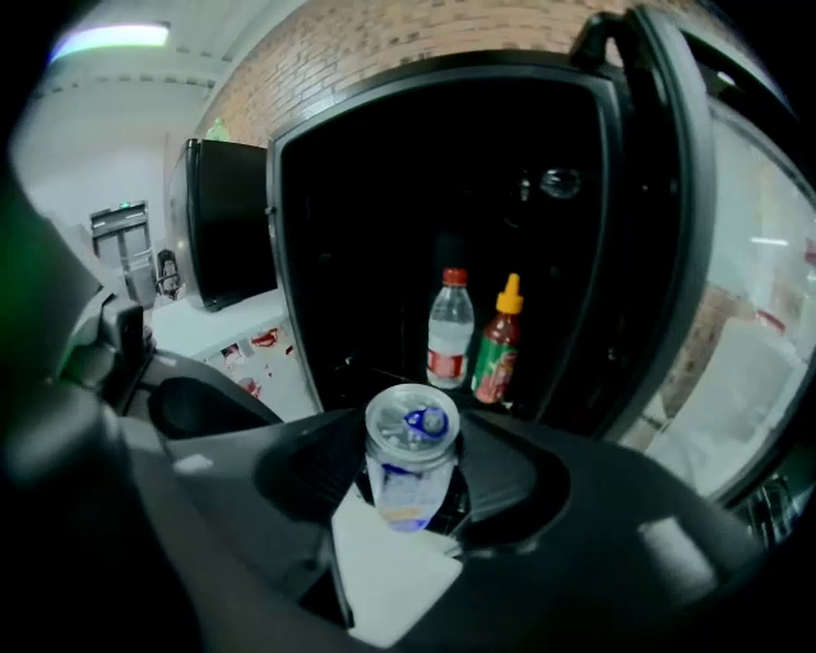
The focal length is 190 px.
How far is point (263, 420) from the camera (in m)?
0.096
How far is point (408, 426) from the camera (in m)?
0.094
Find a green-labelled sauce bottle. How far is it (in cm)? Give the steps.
Position in the image: (497, 344)
Edge pixels: (482, 333), (518, 342)
Apparent size = √((518 − 482)² + (342 − 333)²) = 37 px
Physical size ≈ 4.6 cm
Depth = focal length × physical size ÷ apparent size = 190 × 4.6 ÷ 37 = 23.6 cm
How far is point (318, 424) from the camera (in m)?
0.065
